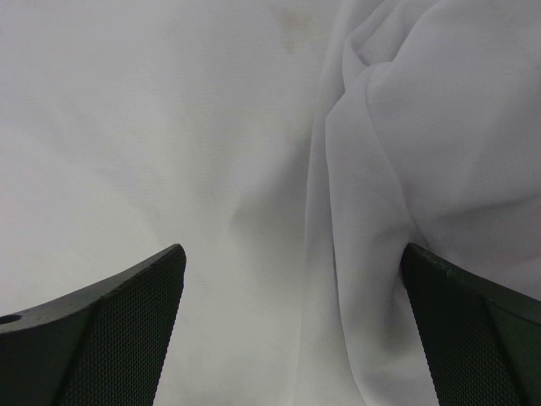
Input: Which has the lower depth value, the surface at [178, 249] or the surface at [2, 58]?
[a] the surface at [178, 249]
[b] the surface at [2, 58]
Output: a
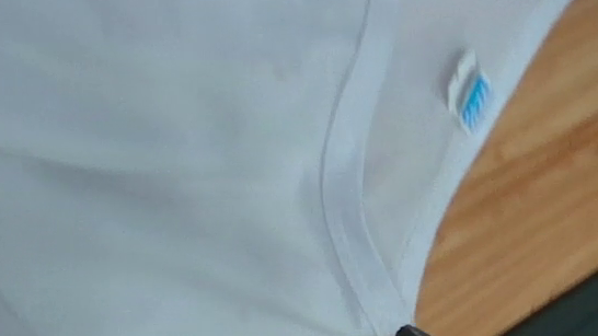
Input: Which has the lower depth value, the surface at [291, 327] or the surface at [585, 195]?
[a] the surface at [291, 327]
[b] the surface at [585, 195]
Output: a
